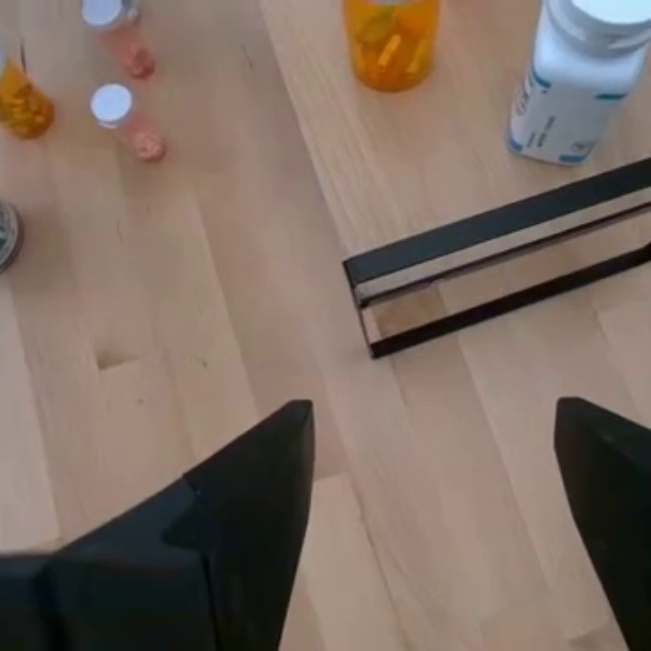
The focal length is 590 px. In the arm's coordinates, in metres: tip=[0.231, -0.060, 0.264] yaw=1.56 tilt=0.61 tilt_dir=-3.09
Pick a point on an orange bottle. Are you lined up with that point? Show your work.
Orange bottle: at (378, 37)
Where the gripper would land if lowered straight down: (420, 461)
Error right in the image ≈ -0.017 m
Error up in the image ≈ 0.161 m
Image right, in the arm's axes = (cos(yaw), sin(yaw)) = (cos(1.56), sin(1.56)) = (0.011, 1.000)
Image up, in the arm's axes = (-sin(yaw), cos(yaw)) = (-1.000, 0.011)
Move = error right × image right + error up × image up = -0.017 × (0.011, 1.000) + 0.161 × (-1.000, 0.011) = (-0.161, -0.015) m
New position = tip + move = (0.231, -0.060) + (-0.161, -0.015) = (0.070, -0.075) m
Length of the move = √((-0.161)² + (-0.015)²) = 0.162 m
Lined up (within 0.02 m)? 0.162 ≥ 0.02, so no
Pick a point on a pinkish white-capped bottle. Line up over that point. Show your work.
Pinkish white-capped bottle: at (118, 111)
Where the gripper would land if lowered straight down: (420, 461)
Error right in the image ≈ -0.184 m
Error up in the image ≈ 0.209 m
Image right, in the arm's axes = (cos(yaw), sin(yaw)) = (cos(1.56), sin(1.56)) = (0.011, 1.000)
Image up, in the arm's axes = (-sin(yaw), cos(yaw)) = (-1.000, 0.011)
Move = error right × image right + error up × image up = -0.184 × (0.011, 1.000) + 0.209 × (-1.000, 0.011) = (-0.211, -0.182) m
New position = tip + move = (0.231, -0.060) + (-0.211, -0.182) = (0.020, -0.242) m
Length of the move = √((-0.211)² + (-0.182)²) = 0.279 m
Lined up before moving (within 0.02 m)? 0.279 ≥ 0.02, so no
